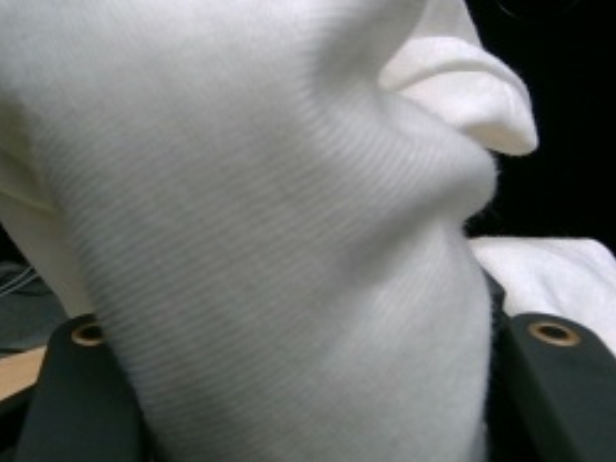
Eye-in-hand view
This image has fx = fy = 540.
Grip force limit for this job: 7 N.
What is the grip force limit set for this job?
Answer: 7 N
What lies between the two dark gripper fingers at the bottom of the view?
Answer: White ribbed fabric
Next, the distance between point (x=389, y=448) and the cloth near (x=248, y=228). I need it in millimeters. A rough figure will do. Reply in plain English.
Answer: The distance of point (x=389, y=448) from the cloth near (x=248, y=228) is about 32 mm.
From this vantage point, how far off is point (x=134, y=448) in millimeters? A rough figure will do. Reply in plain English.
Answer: Point (x=134, y=448) has a depth from the camera of 57 mm.
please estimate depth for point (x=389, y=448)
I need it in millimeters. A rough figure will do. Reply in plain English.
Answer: Relative to the camera, point (x=389, y=448) sits at a depth of 66 mm.
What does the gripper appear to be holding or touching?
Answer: It appears to have white fabric between its two dark fingers.
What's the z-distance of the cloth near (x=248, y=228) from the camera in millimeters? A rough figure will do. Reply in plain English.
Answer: In this image, the depth of the cloth near (x=248, y=228) is roughly 56 mm.
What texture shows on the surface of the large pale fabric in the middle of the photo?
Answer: Fine ribbed lines
